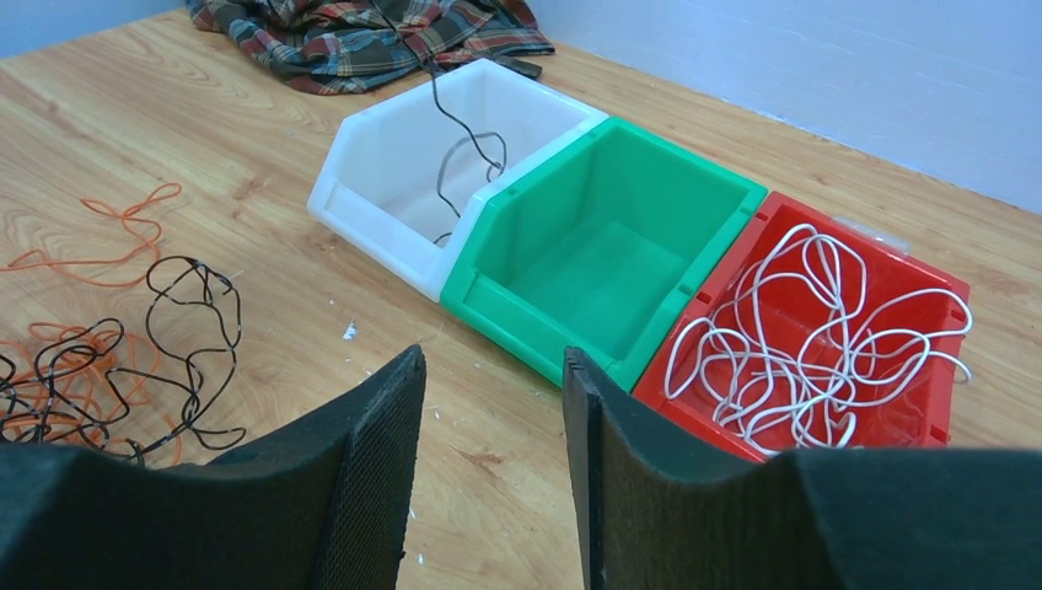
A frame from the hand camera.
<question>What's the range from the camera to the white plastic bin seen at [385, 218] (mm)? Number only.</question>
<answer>332</answer>
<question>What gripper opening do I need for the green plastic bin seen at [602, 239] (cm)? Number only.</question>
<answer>12</answer>
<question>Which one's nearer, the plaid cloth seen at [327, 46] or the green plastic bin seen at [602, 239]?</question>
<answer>green plastic bin</answer>
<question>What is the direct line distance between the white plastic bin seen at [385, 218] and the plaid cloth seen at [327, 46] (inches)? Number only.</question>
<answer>12</answer>
